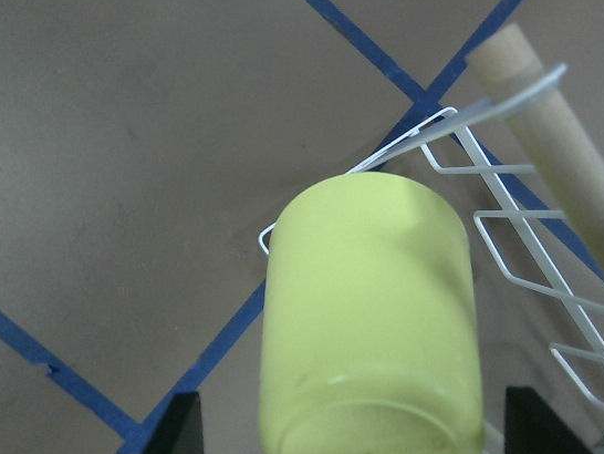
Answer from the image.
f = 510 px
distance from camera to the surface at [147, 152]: 270 millimeters
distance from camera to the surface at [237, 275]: 275 millimeters
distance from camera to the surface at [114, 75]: 269 millimeters
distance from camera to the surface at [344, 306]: 135 millimeters
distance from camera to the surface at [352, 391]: 119 millimeters
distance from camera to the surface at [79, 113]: 266 millimeters
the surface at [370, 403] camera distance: 119 millimeters
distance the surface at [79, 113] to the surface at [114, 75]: 27 millimeters
